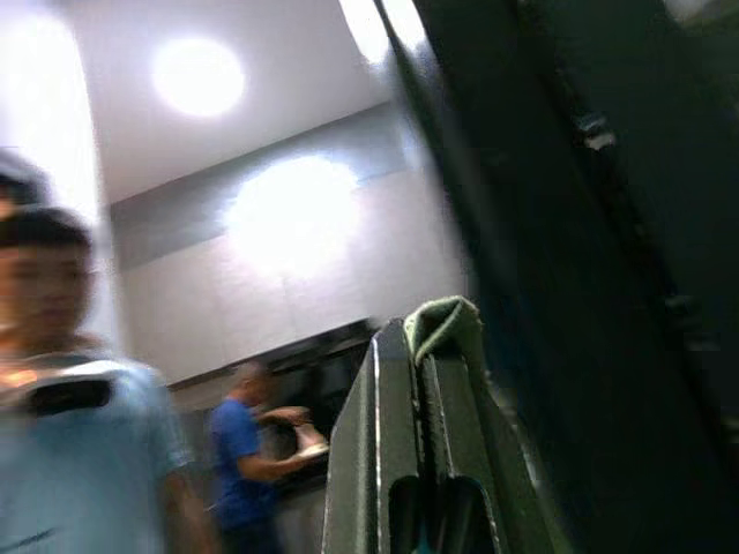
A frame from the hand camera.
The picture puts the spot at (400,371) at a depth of 0.08 m.
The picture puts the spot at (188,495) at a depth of 1.07 m.
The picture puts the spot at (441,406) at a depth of 0.08 m.
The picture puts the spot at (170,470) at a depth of 1.04 m.
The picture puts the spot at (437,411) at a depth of 0.08 m.
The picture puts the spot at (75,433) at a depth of 0.86 m.
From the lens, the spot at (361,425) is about 0.08 m away.
